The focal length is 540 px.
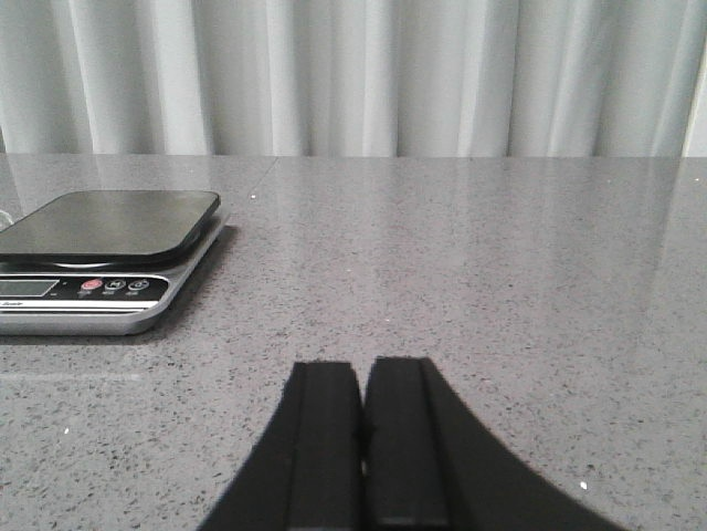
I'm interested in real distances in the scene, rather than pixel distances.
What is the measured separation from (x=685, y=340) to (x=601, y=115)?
1.707ft

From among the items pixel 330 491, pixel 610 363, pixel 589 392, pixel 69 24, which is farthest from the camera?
pixel 69 24

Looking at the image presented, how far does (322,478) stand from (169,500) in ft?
0.574

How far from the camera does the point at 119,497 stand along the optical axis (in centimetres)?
22.0

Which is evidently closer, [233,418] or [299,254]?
[233,418]

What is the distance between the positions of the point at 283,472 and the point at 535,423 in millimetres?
215

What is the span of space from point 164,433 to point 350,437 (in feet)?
0.657

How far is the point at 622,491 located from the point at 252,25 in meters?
0.693

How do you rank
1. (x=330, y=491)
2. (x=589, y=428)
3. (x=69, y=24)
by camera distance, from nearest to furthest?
(x=330, y=491), (x=589, y=428), (x=69, y=24)

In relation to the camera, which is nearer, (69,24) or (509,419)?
(509,419)

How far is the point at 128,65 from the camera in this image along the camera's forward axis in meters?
0.767

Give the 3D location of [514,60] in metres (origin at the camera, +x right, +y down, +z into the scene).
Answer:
(0.217, -0.254, 0.723)

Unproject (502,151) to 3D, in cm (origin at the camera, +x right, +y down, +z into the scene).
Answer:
(21.5, -14.3, 77.1)

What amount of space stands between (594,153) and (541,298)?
493 millimetres

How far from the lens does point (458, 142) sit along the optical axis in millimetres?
773

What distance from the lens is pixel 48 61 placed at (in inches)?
30.22

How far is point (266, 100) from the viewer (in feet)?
2.531

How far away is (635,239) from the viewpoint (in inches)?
18.45

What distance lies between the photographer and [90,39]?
0.733 m

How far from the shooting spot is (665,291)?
380 mm

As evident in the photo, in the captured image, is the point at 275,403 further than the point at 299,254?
No

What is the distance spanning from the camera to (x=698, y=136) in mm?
756

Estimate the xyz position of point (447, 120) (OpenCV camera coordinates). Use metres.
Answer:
(0.137, -0.186, 0.765)
